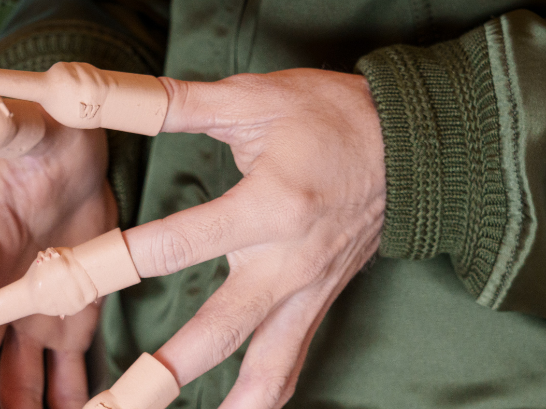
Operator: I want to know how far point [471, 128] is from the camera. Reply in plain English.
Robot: Measured from the camera, point [471, 128] is 51.0 cm away.
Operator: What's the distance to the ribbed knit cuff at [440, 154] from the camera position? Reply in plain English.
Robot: The ribbed knit cuff at [440, 154] sits 50.0 cm from the camera.
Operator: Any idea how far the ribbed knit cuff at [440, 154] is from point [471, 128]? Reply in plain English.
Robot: The estimated distance from point [471, 128] to the ribbed knit cuff at [440, 154] is 2.0 cm.
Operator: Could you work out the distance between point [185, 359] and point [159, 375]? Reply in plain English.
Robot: As the crow flies, point [185, 359] to point [159, 375] is 1.2 cm.
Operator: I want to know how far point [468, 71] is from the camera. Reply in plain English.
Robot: Point [468, 71] is at a depth of 51.4 cm.
